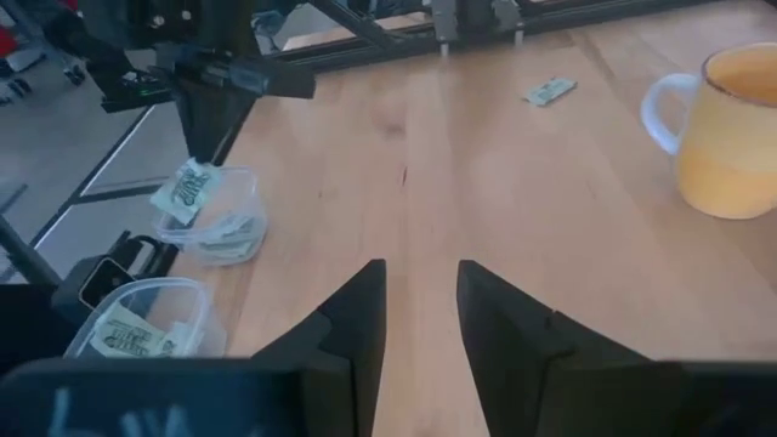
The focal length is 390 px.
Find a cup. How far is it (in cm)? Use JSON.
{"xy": [724, 146], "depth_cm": 25.4}
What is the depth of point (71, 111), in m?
3.15
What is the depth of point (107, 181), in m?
2.22
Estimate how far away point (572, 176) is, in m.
0.35
